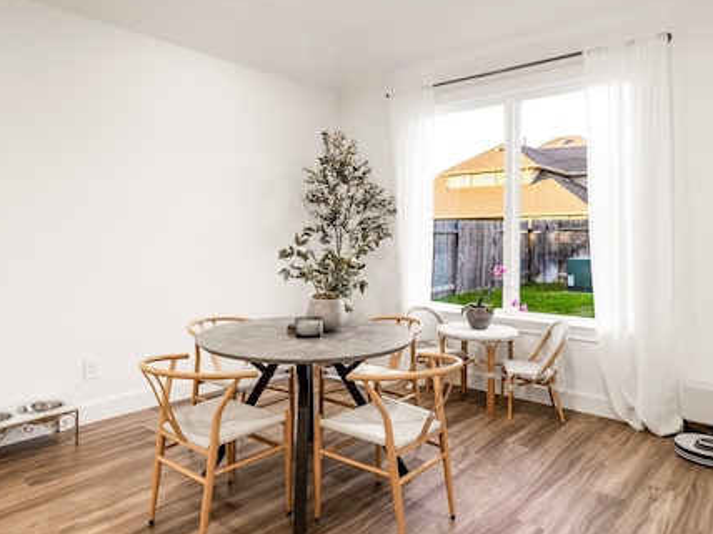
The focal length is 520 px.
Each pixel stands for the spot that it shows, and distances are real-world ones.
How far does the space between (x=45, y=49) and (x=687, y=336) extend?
470 cm

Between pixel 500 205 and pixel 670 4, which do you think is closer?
pixel 670 4

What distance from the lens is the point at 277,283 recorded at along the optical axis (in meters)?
4.99

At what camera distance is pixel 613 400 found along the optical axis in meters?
3.91

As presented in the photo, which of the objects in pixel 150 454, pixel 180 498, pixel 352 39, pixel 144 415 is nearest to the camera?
pixel 180 498

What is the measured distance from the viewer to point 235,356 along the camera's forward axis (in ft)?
7.59

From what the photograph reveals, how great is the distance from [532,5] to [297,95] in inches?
88.5

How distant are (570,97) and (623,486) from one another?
2913mm

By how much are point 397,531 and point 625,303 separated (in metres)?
2.43

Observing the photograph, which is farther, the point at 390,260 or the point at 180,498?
the point at 390,260

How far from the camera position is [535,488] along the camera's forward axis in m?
2.88

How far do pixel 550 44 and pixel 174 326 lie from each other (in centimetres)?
374

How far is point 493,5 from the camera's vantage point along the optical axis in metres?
3.92

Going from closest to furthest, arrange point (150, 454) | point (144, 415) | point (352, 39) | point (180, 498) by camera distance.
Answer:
point (180, 498) → point (150, 454) → point (144, 415) → point (352, 39)

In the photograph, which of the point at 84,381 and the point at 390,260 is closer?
the point at 84,381

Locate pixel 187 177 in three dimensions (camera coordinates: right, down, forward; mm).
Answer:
(-1401, -744, 4148)

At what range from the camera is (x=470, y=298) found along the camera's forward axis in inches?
194

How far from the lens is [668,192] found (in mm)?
3663

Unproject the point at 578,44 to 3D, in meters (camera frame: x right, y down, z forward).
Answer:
(1.67, -1.70, 4.04)

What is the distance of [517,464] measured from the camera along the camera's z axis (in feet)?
10.4

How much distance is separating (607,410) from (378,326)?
6.82 ft

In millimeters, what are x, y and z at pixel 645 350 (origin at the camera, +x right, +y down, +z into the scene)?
(1963, 566, 3733)

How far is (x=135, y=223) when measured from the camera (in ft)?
12.5
